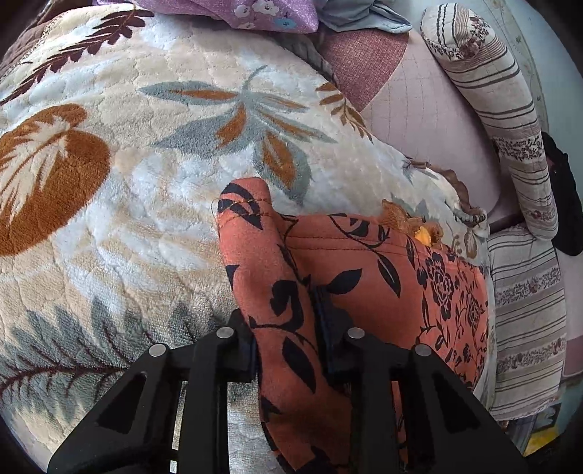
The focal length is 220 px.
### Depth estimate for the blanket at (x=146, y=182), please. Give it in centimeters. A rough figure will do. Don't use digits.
Ten centimetres

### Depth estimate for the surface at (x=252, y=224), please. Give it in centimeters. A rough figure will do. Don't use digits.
Nine centimetres

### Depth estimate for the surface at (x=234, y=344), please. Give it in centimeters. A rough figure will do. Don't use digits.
Seven centimetres

